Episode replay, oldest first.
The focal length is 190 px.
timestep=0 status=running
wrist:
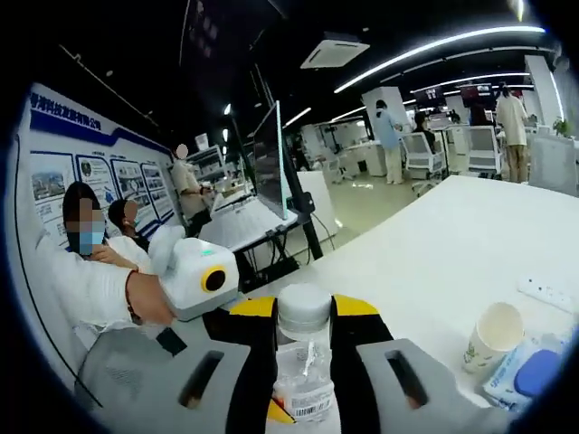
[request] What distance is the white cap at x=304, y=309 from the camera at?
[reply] 0.10 m
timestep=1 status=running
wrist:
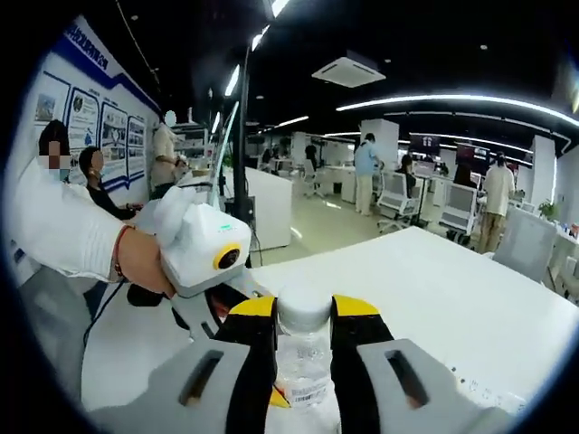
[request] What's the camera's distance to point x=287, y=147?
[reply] 5.17 m
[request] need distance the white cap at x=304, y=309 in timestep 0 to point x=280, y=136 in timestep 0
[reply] 0.32 m
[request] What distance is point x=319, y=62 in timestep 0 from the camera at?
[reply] 2.52 m
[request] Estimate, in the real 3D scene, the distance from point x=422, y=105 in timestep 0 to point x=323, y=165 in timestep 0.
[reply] 2.95 m
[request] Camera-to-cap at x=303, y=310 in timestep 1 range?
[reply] 0.09 m
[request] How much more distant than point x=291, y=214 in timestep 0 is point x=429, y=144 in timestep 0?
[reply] 1.61 m
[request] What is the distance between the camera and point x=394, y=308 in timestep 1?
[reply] 0.33 m
